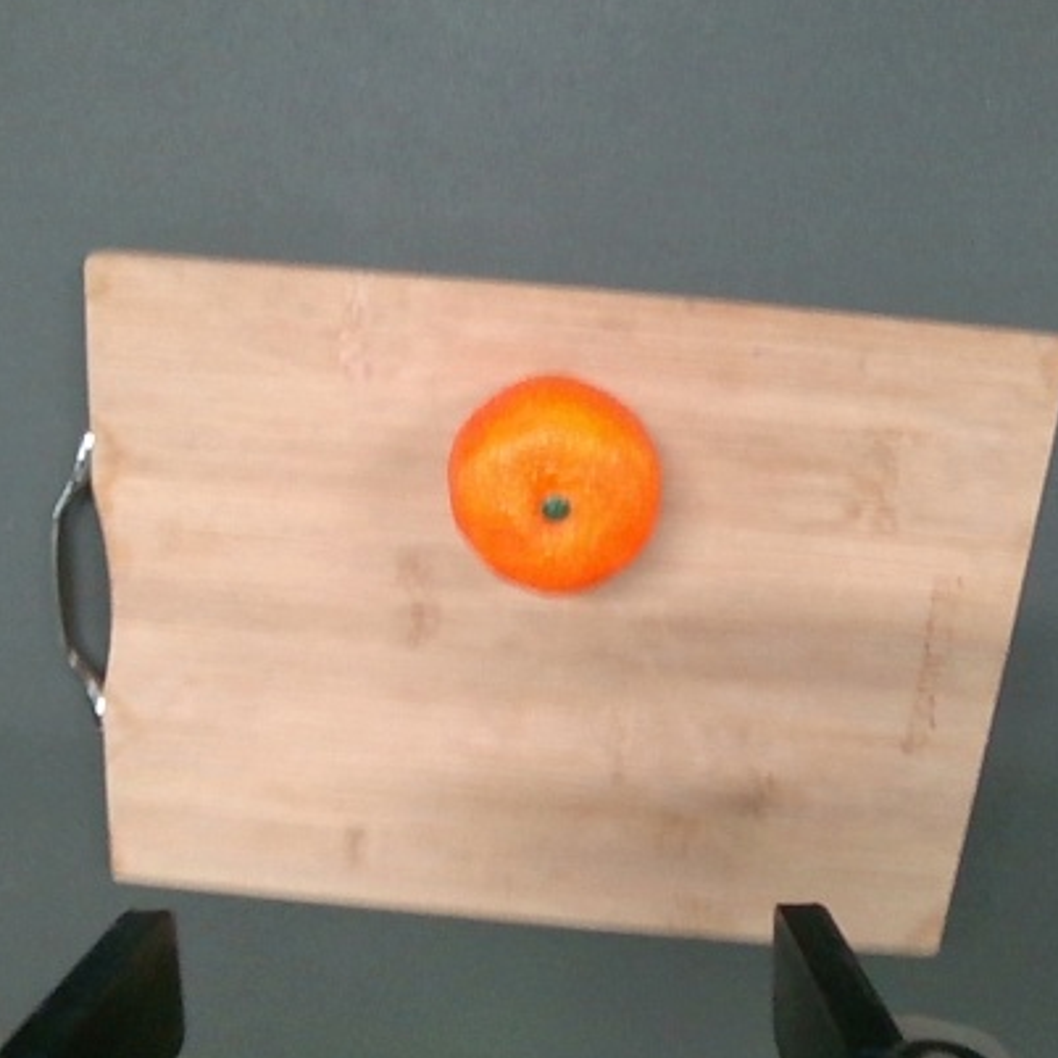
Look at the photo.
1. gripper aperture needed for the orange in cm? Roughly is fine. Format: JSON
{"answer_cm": 7}
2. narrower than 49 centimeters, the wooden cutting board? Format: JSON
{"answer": true}
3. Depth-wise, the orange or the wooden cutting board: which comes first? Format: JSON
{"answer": "orange"}
